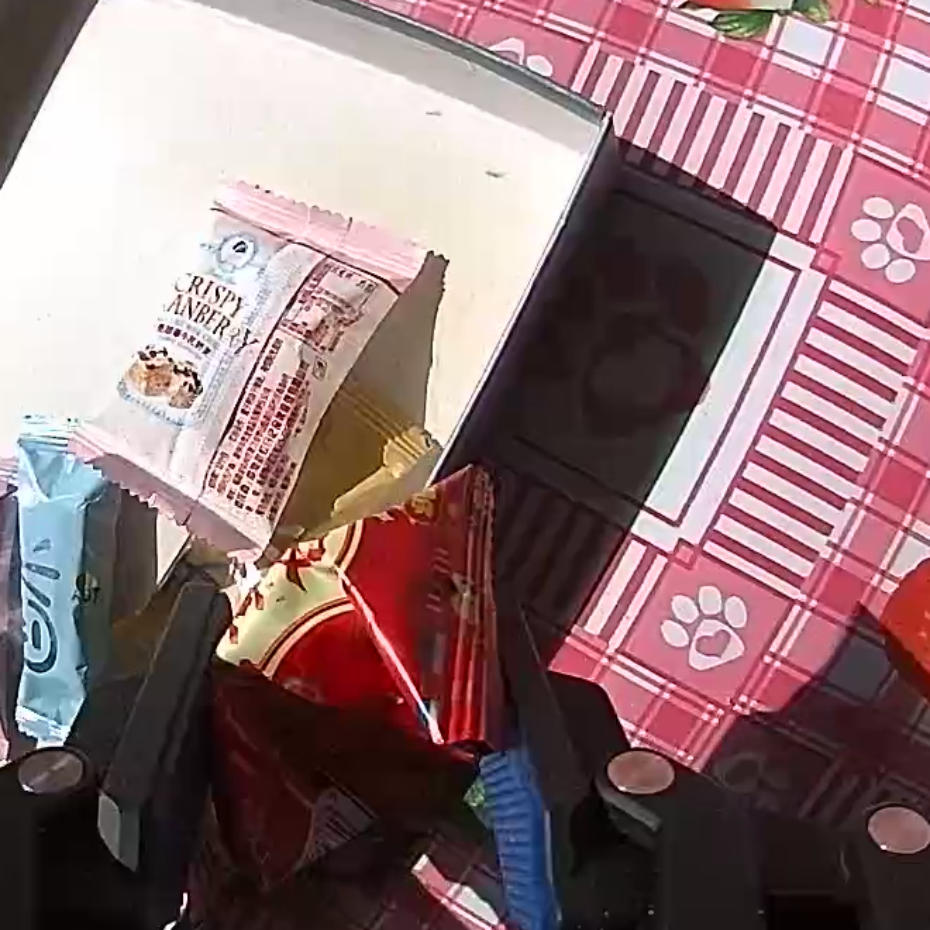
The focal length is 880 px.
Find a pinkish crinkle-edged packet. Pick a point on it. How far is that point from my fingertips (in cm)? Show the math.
Where the fingertips would meet: pixel (352, 622), depth ≈ 12.9 cm
Pinkish crinkle-edged packet: pixel (224, 391), depth ≈ 20.5 cm
Ahead = object depth - fingertip depth = 20.5 - 12.9 = 7.6 cm
Right of the fingertips ≈ -2.9 cm
Down from the fingertips ≈ -3.4 cm
Total distance = √(ahead² + right² + down²) = √(7.6² + (-2.9)² + (-3.4)²) = 8.8 cm
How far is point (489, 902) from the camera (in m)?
0.219
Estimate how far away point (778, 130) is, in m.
0.198
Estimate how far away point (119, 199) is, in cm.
24.8
